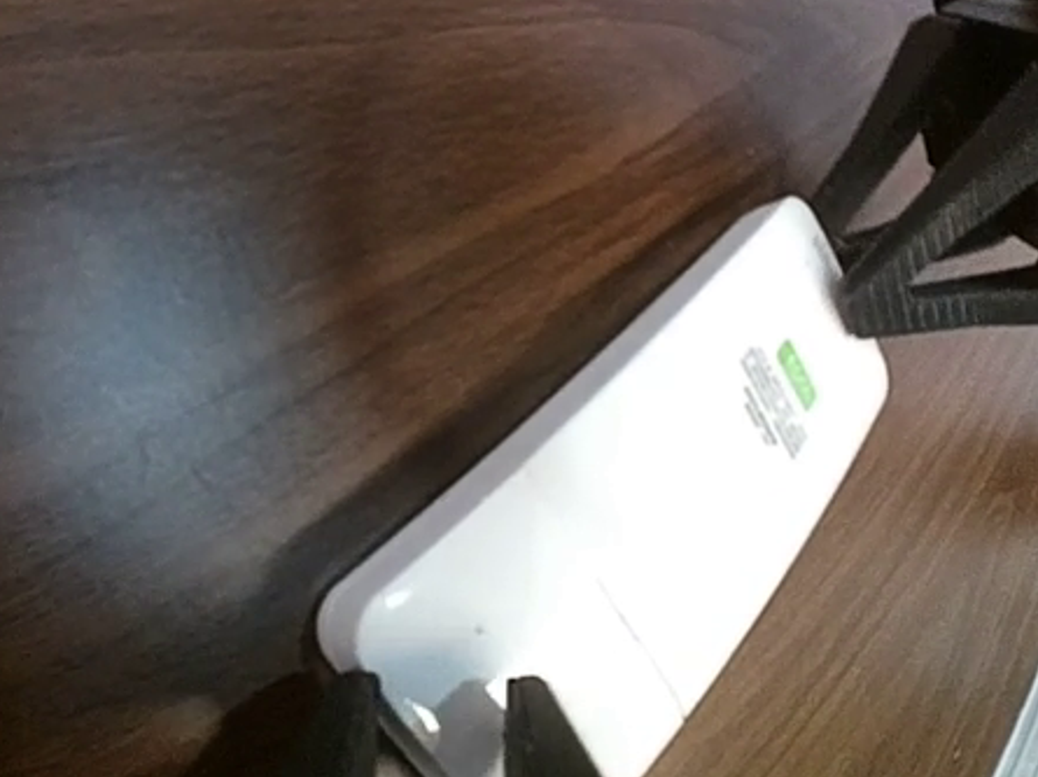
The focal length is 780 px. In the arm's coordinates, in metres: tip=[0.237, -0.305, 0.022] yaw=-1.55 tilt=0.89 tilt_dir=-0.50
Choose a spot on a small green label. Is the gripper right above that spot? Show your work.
Small green label: at (789, 358)
Going straight down, the gripper lands at: (440, 707)
Gap right in the image ≈ 0.078 m
Gap up in the image ≈ 0.056 m
Image right, in the arm's axes = (cos(yaw), sin(yaw)) = (cos(-1.55), sin(-1.55)) = (0.021, -1.000)
Image up, in the arm's axes = (-sin(yaw), cos(yaw)) = (1.000, 0.021)
Move = gap right · image right + gap up · image up = 0.078 · (0.021, -1.000) + 0.056 · (1.000, 0.021) = (0.058, -0.077) m
New position = tip + move = (0.237, -0.305) + (0.058, -0.077) = (0.295, -0.382) m
Length of the move = √(0.058² + (-0.077)²) = 0.096 m
Lined up (within 0.02 m)? 0.096 ≥ 0.02, so no
